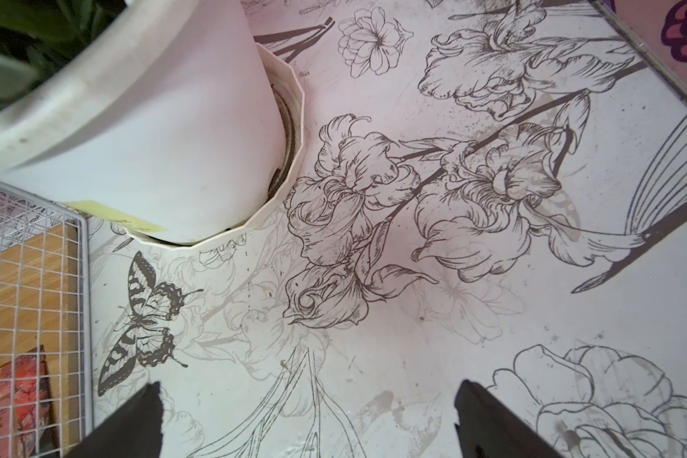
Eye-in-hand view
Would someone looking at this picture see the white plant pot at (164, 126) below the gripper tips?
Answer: Nope.
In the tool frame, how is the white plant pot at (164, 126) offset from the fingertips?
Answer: The fingertips will meet the white plant pot at (164, 126) after a gripper-frame move of 5.7 cm to the left, 6.8 cm up and 5.9 cm forward.
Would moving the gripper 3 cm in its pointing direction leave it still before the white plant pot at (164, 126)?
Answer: Yep.
